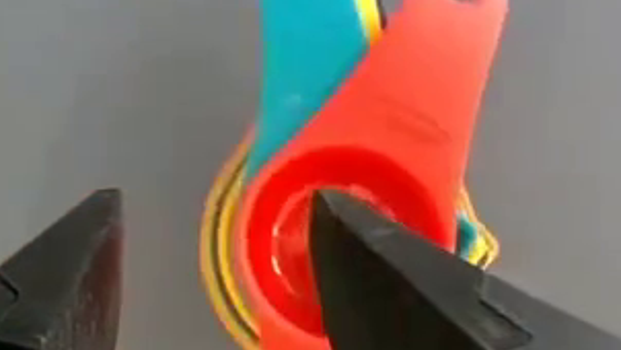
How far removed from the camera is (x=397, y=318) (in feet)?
0.265

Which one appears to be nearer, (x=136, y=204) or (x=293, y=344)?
(x=293, y=344)

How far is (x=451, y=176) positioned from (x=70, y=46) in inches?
6.44

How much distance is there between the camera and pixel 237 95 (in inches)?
10.40

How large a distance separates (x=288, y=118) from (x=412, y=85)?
3.6cm

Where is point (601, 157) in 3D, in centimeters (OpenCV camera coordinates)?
(10.4, -0.7, 27.2)

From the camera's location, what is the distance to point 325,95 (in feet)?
0.663

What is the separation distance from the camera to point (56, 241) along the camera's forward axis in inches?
3.15

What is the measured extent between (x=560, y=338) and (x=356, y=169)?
127 millimetres

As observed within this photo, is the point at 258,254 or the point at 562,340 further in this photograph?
the point at 258,254

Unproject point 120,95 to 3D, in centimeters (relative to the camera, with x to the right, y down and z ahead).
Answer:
(-7.7, -3.2, 26.2)

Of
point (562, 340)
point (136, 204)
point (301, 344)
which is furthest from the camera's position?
point (136, 204)

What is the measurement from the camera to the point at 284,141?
19.7 cm

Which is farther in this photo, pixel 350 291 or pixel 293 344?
pixel 293 344

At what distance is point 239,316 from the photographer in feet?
0.652

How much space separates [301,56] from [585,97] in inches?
4.89

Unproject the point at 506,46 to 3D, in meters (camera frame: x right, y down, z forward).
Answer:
(0.074, -0.051, 0.277)

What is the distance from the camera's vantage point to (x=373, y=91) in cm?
19.8

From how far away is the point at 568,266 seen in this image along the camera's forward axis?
0.862ft

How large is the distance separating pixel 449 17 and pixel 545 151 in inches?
3.32

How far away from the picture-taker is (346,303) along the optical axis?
9.5 cm

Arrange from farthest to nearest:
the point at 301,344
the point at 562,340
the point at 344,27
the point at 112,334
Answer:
1. the point at 344,27
2. the point at 301,344
3. the point at 112,334
4. the point at 562,340

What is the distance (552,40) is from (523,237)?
7.8cm
